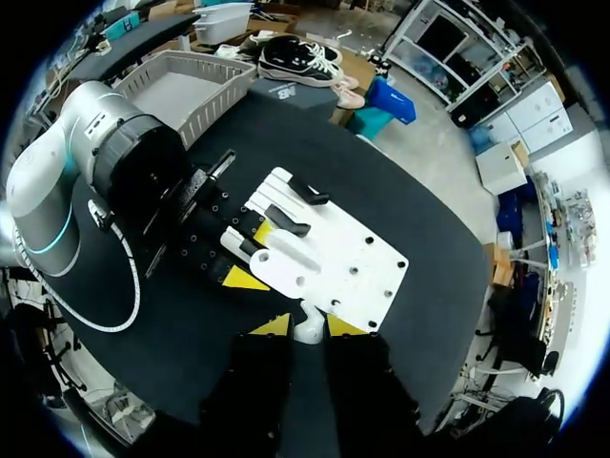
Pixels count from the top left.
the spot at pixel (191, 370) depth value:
237 mm.
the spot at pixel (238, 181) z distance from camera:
312 mm.
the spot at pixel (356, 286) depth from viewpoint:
319 mm.
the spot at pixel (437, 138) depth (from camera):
1673 mm.
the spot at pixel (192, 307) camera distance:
260 mm.
